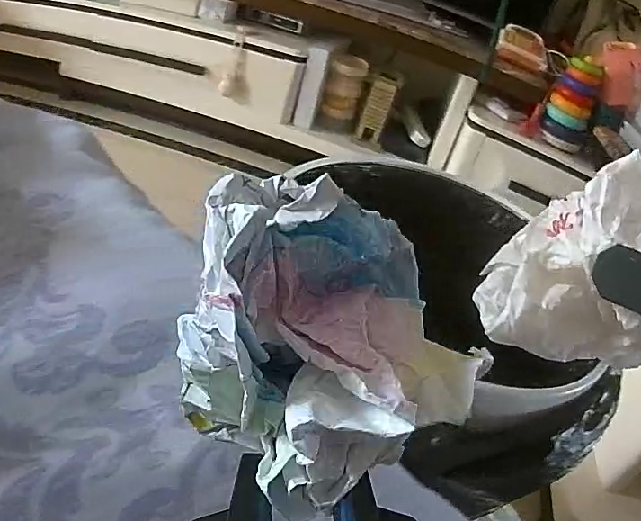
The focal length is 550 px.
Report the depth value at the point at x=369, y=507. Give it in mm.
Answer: The point at x=369, y=507 sits about 88 mm away.
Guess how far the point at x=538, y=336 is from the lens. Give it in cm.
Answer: Close to 17.9 cm.
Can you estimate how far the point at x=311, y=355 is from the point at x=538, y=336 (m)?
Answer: Close to 0.112 m.
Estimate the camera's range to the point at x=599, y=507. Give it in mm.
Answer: Looks like 662 mm.
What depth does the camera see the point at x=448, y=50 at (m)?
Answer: Roughly 1.173 m.
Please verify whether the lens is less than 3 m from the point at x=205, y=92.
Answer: yes
